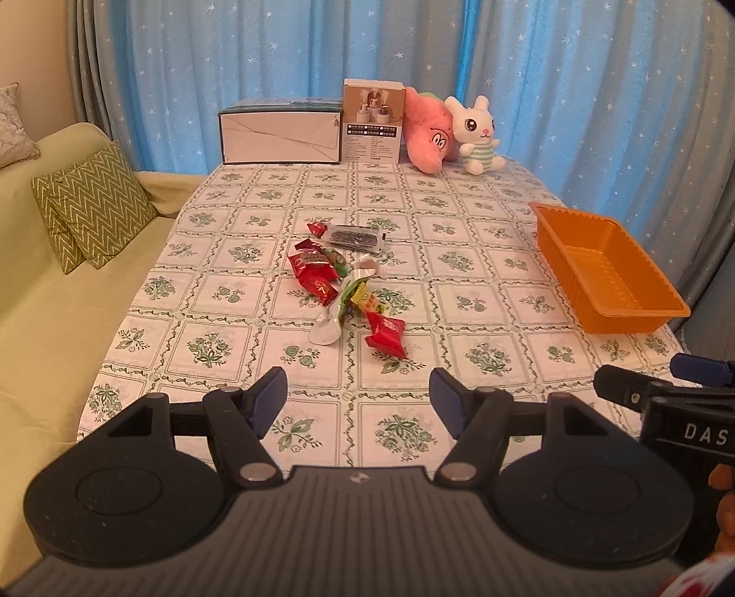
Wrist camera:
Point column 230, row 109 or point column 173, row 387, which one's closer?
point column 173, row 387
The red packet located at column 386, row 331 or the empty orange tray located at column 607, row 275, which one's closer?
red packet
The white rabbit plush located at column 475, row 136 or point column 196, row 318, which one's closer?
point column 196, row 318
The dark flat packet located at column 353, row 237 or the small carton located at column 373, row 121, which one's closer?
dark flat packet
Point column 245, row 196 or the pink plush located at column 426, row 137, which one's closer?
point column 245, row 196
Give the depth of the white box located at column 279, row 137 relative to the camera. Measure in inches. Roughly is fine. Number only.
27
How far does point column 251, row 504 lie from the point of view of this shot? Measure in inches. Roughly is fine. Number only.
2
I want to know how far point column 494, row 246 is from the camera. Measure in inches. Roughly is fine. Number only.
21
